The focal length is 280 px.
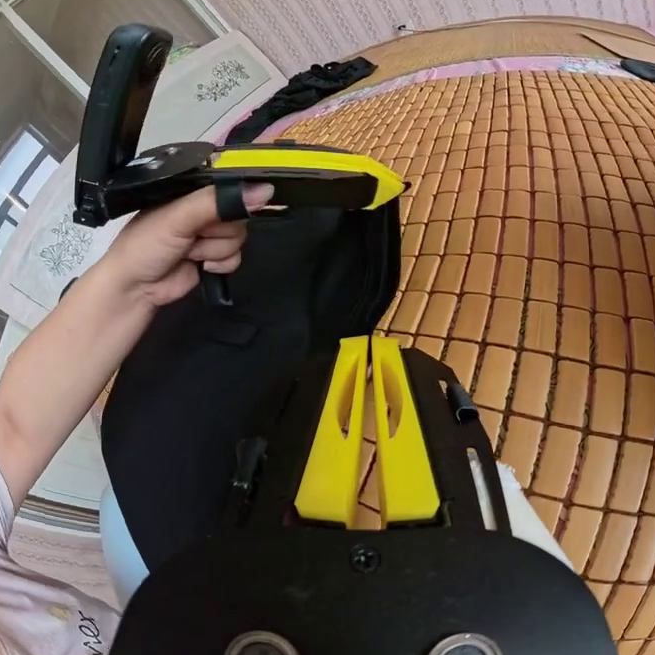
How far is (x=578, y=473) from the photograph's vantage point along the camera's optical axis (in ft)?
0.409

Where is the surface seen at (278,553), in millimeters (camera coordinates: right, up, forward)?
(-11, -43, 44)

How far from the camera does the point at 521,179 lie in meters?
0.256

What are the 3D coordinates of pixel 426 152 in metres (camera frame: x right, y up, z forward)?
(0.146, 0.273, 0.372)

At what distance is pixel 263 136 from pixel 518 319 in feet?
3.852

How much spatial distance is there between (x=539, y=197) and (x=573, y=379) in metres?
0.207

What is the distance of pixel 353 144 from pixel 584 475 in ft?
2.041

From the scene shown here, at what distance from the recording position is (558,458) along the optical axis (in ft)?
0.451

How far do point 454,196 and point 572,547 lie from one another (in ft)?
1.196

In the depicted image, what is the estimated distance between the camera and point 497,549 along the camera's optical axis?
3.8cm

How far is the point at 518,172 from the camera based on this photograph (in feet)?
0.861

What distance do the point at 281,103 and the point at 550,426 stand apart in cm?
134.5

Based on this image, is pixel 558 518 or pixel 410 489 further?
pixel 558 518

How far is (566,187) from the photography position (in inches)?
8.75

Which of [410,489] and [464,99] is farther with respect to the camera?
[464,99]

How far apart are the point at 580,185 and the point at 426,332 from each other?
260 mm

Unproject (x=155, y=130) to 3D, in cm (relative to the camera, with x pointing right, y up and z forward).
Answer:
(-101.6, 111.8, 123.4)

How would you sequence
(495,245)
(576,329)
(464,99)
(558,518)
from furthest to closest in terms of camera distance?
(464,99)
(495,245)
(576,329)
(558,518)

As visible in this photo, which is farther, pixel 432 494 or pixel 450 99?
pixel 450 99

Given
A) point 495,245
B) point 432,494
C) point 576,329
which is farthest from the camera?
point 495,245

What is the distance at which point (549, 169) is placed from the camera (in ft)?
0.797

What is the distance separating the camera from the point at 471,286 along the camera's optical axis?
23.7 centimetres

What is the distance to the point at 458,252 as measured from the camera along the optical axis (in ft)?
0.865
